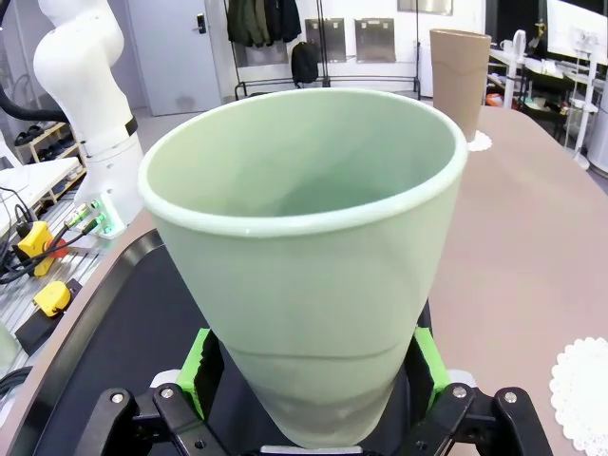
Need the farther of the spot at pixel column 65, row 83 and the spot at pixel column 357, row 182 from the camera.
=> the spot at pixel column 65, row 83
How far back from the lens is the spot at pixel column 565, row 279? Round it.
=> ~9 in
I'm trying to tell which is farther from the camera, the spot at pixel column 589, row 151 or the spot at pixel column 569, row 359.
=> the spot at pixel column 589, row 151
